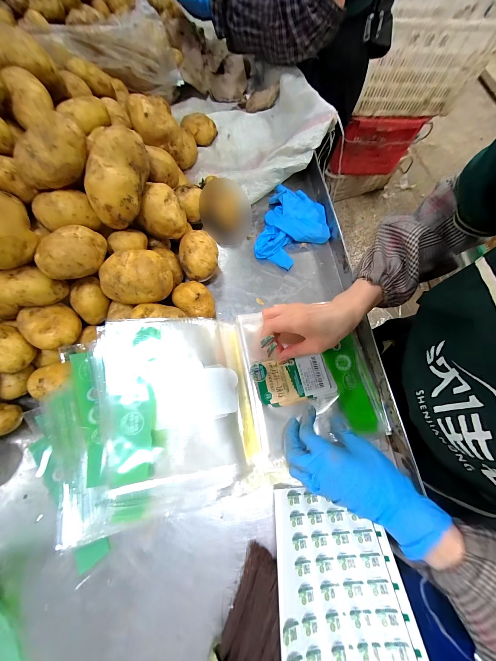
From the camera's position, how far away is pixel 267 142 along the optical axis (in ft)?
1.661

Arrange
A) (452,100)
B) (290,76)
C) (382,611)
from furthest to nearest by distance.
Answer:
(452,100)
(290,76)
(382,611)

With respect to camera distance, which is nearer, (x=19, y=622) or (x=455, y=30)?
(x=19, y=622)

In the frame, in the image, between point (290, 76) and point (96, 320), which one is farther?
point (290, 76)

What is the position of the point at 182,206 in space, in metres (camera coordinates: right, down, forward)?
(-0.115, -0.219, 0.410)

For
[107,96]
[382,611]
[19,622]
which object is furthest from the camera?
[107,96]

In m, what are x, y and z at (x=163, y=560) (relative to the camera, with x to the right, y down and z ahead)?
(-0.108, 0.293, 0.295)

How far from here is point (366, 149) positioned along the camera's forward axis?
4.181 feet

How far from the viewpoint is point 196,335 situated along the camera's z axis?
0.327 metres

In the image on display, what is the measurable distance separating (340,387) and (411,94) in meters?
1.505

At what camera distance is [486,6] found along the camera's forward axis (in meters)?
1.091

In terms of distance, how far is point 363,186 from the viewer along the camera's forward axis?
1.593m

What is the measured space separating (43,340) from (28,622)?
33.1 centimetres

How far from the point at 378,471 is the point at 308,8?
781 millimetres

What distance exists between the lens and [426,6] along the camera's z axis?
116.7 cm

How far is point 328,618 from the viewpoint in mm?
242

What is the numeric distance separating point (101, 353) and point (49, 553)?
25.7 centimetres

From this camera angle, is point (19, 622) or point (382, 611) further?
point (19, 622)

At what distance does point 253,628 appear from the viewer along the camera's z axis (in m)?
0.252

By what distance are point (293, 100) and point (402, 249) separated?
483 mm

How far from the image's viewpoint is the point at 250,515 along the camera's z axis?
0.999ft

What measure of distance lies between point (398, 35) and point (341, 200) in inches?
31.19

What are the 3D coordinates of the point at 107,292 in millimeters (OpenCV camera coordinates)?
(-196, -54, 324)
